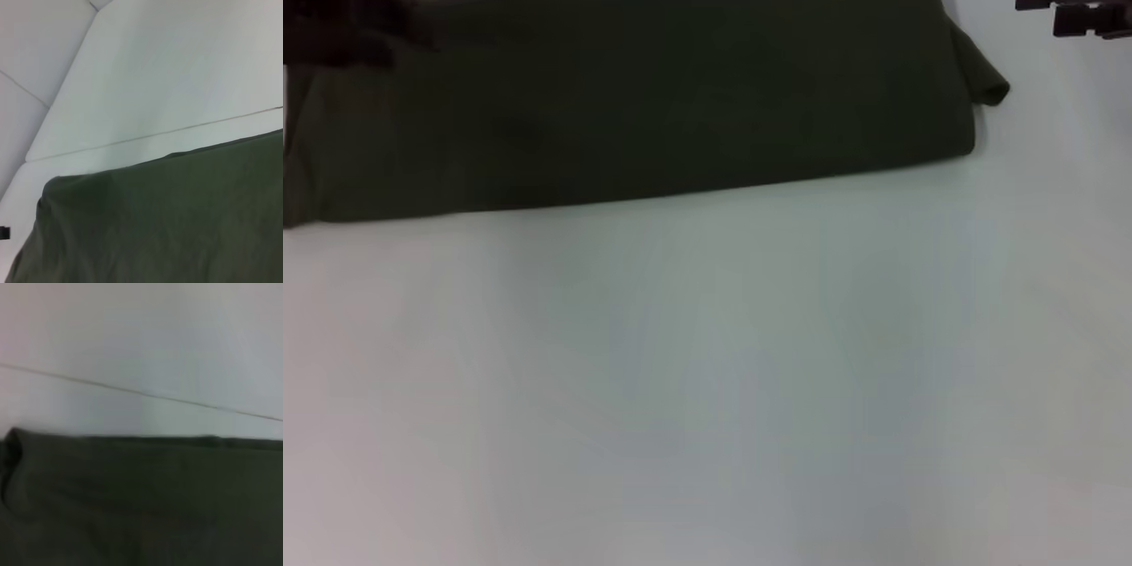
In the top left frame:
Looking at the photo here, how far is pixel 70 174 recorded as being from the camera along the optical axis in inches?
28.89

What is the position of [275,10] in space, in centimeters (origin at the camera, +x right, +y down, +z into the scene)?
(20.4, -20.0, 55.6)

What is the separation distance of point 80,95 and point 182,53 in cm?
35.3

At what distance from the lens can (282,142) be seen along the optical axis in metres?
0.396

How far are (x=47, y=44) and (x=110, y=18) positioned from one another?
8.32 inches

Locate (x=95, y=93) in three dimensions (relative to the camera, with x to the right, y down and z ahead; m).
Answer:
(-0.113, -0.116, 0.869)

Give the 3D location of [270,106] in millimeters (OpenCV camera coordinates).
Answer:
(161, -43, 455)

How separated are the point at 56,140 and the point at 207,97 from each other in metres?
0.458

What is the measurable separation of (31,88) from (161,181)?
0.659 meters

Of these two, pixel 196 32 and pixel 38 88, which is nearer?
pixel 196 32

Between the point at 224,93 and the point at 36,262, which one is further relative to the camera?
the point at 36,262

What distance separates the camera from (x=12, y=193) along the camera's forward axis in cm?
90.1

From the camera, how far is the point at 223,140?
1.575ft

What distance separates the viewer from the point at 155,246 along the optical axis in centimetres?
45.0

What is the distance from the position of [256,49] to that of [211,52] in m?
0.095

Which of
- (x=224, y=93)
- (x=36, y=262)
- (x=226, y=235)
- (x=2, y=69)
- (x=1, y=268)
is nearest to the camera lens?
(x=226, y=235)

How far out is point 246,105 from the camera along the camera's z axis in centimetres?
48.5

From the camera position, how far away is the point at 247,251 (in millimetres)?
362

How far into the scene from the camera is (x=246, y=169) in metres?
0.418

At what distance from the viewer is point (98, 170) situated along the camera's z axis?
0.664 m

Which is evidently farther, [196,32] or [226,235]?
[196,32]

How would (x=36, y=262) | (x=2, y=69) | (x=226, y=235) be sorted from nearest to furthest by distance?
(x=226, y=235) → (x=36, y=262) → (x=2, y=69)

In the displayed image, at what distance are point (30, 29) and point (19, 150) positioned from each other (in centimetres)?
35.6
